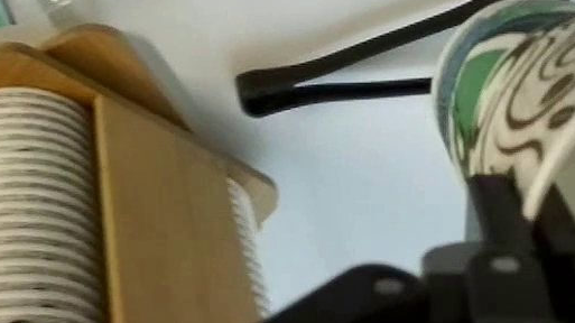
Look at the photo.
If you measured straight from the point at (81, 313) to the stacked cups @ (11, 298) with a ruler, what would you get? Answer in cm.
3
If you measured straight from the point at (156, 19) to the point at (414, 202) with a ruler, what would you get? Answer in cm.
28
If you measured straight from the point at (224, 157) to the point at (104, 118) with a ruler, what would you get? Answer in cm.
10
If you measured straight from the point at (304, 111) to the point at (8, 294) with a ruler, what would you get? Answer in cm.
27
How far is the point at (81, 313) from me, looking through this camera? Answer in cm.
38
